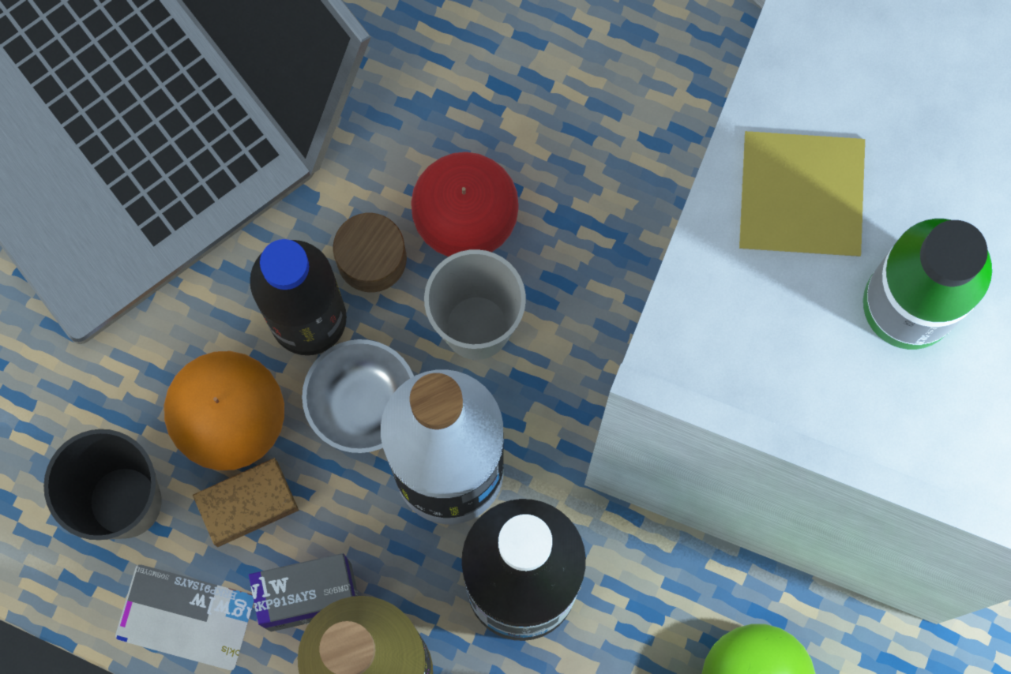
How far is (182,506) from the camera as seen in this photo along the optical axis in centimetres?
151.6

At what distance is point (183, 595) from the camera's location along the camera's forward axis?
150.3cm

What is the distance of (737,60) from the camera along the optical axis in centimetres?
158.0

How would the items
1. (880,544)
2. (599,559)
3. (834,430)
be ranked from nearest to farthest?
(834,430) → (880,544) → (599,559)

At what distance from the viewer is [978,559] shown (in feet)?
3.915

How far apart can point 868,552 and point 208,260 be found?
0.525 m

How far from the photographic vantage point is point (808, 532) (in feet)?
4.375

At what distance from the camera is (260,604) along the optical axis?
1425 millimetres

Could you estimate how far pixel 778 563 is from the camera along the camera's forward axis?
150.9cm

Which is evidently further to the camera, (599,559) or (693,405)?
(599,559)

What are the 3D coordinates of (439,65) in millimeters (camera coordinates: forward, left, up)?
(1579, 48, 198)

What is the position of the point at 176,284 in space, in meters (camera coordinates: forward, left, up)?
(1.548, 0.235, 0.037)

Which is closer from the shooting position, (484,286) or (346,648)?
(346,648)

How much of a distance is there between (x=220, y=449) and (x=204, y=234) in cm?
17.2

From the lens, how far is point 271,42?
1.486 m

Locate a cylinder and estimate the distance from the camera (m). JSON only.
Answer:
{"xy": [370, 252], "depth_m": 1.516}

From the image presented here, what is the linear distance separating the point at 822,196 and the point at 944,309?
12.6cm

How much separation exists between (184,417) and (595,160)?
351 millimetres

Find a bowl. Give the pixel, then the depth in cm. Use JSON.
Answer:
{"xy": [352, 393], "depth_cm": 152.8}
